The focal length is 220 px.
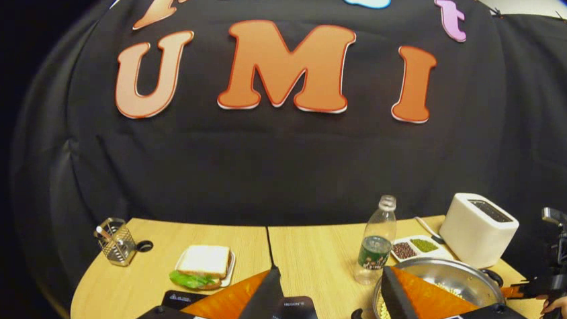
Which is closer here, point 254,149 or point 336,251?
point 336,251

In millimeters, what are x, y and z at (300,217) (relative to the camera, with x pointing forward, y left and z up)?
(681, -53, -218)

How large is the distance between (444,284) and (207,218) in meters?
0.720

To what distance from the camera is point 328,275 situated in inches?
15.89

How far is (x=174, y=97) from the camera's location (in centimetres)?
54.4

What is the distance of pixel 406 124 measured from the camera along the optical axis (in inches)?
22.49

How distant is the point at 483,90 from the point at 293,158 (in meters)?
0.808

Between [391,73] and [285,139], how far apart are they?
384 millimetres

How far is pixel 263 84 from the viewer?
1.777 ft

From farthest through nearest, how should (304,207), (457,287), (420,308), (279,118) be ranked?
(304,207), (279,118), (457,287), (420,308)

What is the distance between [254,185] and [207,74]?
391mm

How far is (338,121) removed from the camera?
0.570 metres

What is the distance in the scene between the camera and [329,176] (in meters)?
0.628

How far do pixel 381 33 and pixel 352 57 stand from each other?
15.3cm

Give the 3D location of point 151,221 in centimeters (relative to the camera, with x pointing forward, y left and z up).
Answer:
(59.1, 45.3, -21.5)

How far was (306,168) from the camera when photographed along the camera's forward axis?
0.618 m

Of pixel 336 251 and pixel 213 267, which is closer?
pixel 213 267

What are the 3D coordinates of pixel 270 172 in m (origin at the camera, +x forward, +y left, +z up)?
(0.621, 0.039, -0.044)

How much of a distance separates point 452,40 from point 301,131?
0.698 m

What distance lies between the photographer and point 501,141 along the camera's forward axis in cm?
57.3

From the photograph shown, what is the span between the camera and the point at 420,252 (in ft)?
1.363

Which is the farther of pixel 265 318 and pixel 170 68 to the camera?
pixel 170 68

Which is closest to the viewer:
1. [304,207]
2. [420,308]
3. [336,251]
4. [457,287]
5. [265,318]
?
[420,308]
